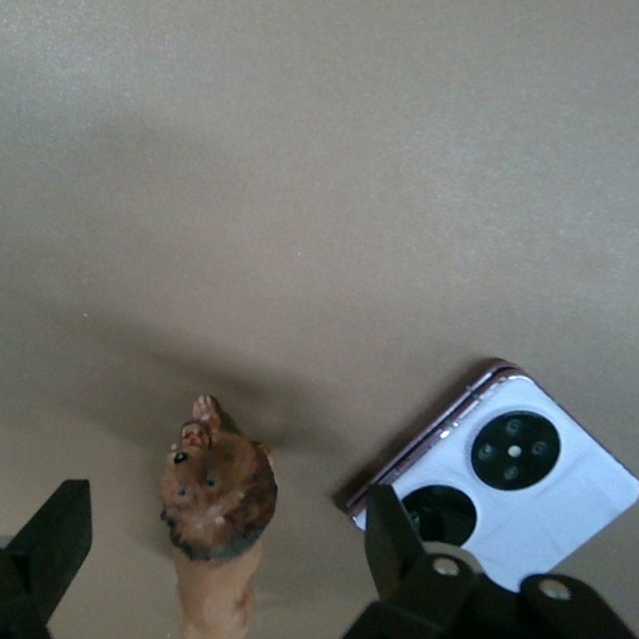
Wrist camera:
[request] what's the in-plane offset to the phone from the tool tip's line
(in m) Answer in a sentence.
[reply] 0.101 metres to the right and 0.002 metres up should do it.
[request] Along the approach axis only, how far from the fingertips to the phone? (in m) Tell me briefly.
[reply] 0.029 metres from the fingertips.
